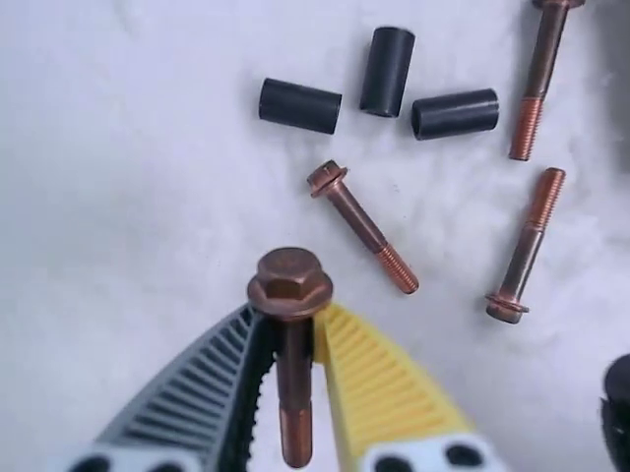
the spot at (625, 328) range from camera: 22.1 centimetres
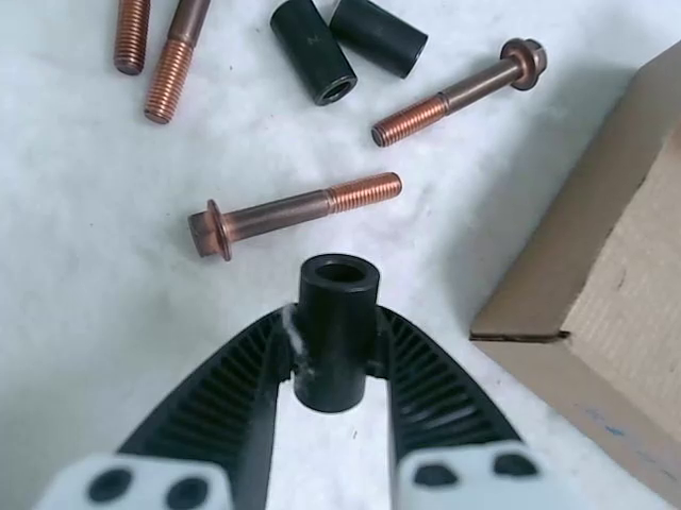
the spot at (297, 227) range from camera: 17.2 centimetres
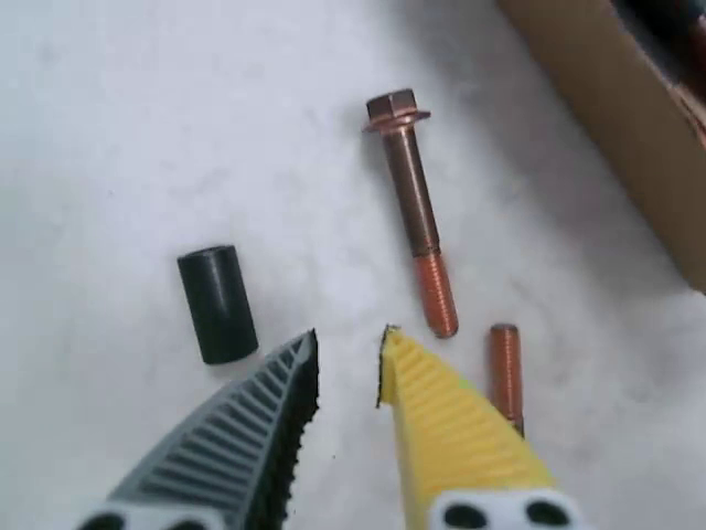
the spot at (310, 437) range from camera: 17.3 centimetres
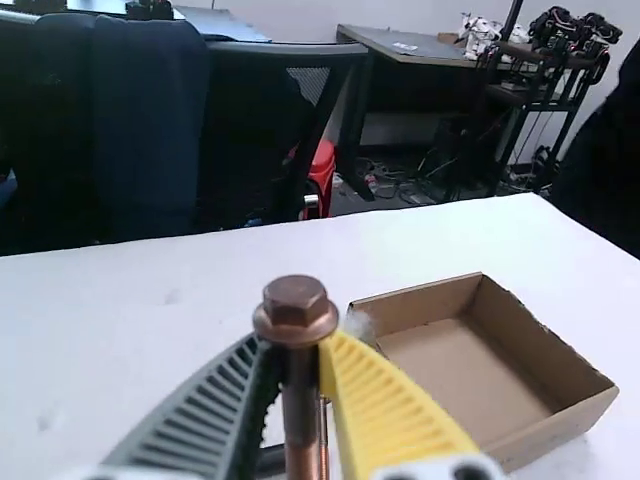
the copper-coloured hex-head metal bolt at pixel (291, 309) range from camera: 10.4 centimetres
